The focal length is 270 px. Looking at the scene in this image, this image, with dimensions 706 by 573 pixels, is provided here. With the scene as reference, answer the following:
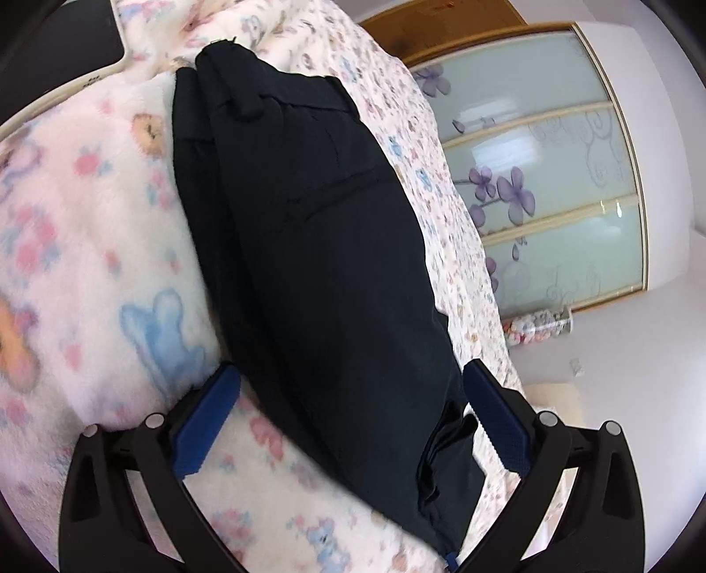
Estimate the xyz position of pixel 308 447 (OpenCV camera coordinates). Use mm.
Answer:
(-21, 78, 115)

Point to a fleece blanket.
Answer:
[88, 229]

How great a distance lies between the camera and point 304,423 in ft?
0.384

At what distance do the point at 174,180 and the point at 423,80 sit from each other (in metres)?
2.352

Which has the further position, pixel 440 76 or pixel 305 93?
pixel 440 76

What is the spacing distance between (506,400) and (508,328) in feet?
7.605

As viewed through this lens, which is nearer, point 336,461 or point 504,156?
point 336,461

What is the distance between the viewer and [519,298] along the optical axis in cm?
211.1

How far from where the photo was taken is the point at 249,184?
4.34 inches

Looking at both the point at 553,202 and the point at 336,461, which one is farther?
the point at 553,202

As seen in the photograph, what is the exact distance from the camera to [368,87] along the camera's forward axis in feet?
1.185

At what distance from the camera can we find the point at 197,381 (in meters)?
0.081

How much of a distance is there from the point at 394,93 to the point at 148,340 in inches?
25.22

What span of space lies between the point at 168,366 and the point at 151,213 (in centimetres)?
5.2

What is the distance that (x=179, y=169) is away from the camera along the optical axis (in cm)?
8.5

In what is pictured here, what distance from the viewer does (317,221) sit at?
13.8cm

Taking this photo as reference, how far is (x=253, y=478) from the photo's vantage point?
0.274 feet

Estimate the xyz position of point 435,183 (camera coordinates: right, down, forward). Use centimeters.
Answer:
(22.2, -27.8, 65.6)
